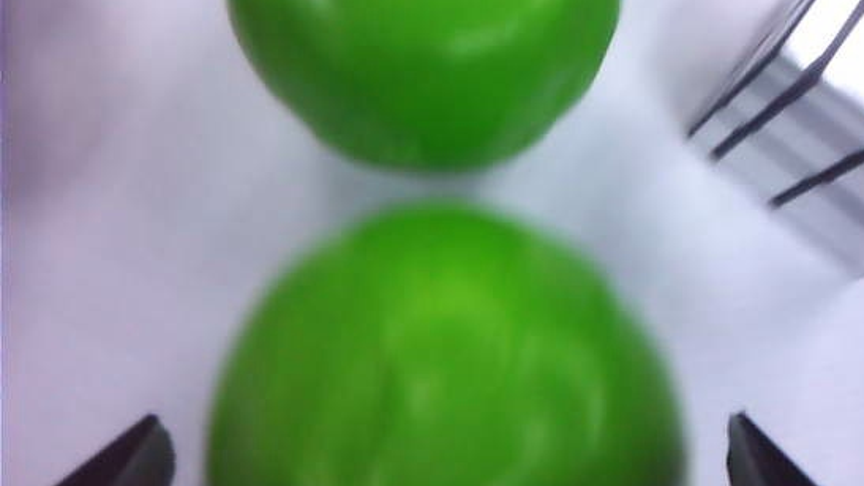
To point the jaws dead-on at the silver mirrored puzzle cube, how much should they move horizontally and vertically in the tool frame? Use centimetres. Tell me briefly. About 7 cm right and 1 cm up.
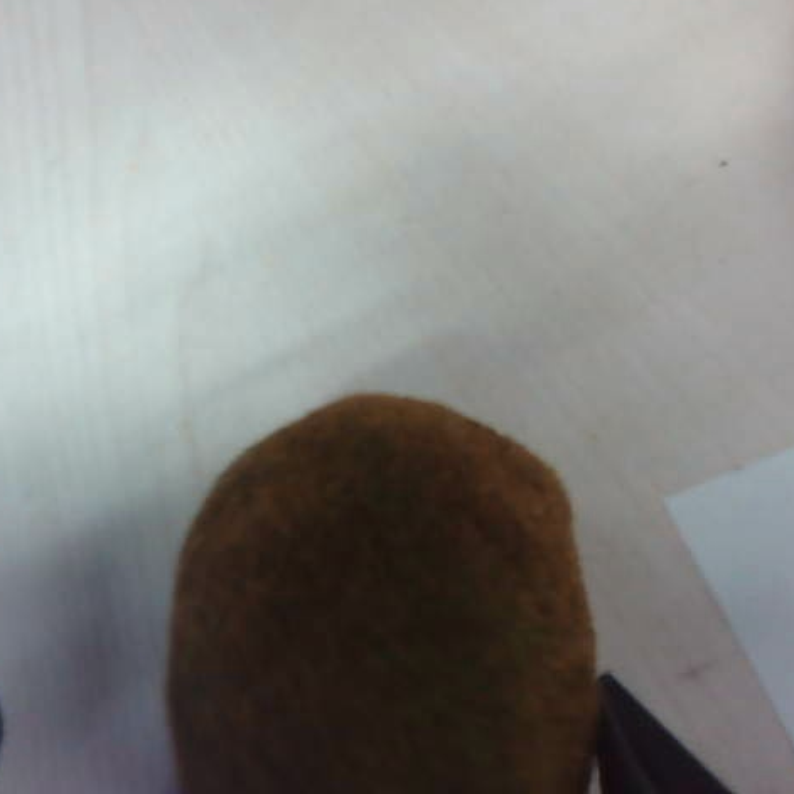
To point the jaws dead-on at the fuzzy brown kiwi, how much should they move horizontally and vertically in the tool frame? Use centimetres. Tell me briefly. About 1 cm right and 1 cm up.
